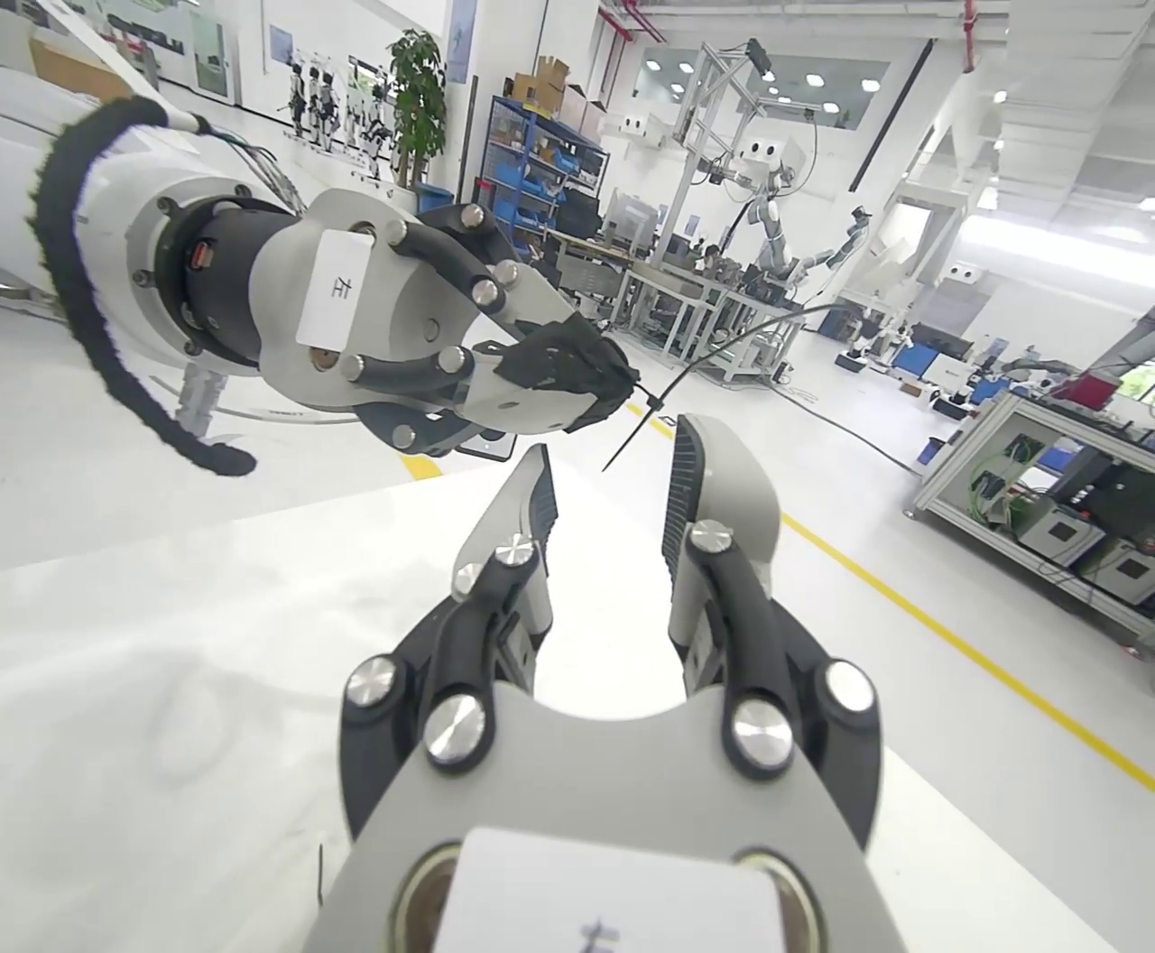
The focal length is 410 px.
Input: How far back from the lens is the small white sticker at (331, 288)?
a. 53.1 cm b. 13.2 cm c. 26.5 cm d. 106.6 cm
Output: b.
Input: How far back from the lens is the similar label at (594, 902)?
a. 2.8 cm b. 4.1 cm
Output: b.
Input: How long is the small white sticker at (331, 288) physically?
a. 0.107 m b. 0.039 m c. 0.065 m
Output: b.
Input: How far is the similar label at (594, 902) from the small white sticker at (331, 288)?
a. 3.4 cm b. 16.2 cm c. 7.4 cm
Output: b.
